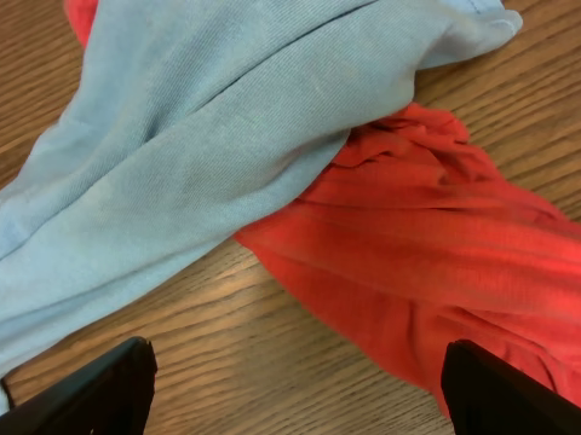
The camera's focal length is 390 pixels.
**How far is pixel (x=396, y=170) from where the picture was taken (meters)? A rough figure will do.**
0.21 m.

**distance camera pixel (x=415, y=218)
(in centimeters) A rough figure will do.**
21 cm.

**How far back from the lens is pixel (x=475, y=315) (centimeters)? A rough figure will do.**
20 cm.

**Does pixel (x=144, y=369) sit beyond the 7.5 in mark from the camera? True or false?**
False.

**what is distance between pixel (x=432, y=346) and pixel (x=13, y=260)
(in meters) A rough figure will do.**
0.23 m.

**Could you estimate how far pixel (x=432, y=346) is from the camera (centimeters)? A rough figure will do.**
20 cm.

